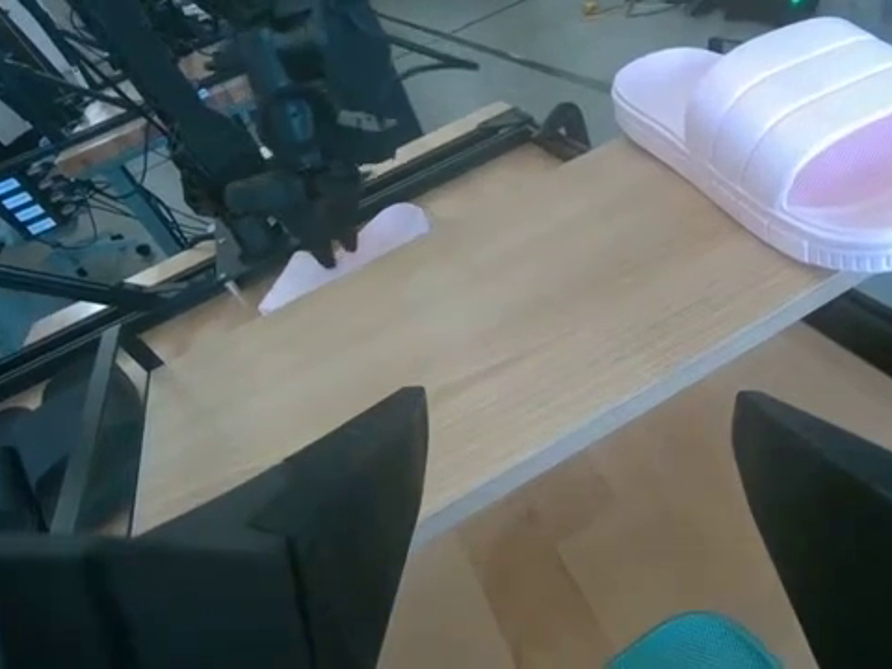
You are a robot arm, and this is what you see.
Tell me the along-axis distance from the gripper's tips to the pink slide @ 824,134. roughly 6.2 inches
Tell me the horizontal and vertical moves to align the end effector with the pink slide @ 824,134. right 4.4 inches and up 1.8 inches
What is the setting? A robotics lab or workshop
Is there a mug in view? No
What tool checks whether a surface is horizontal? A spirit level
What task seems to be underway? Placing footwear on a shelf
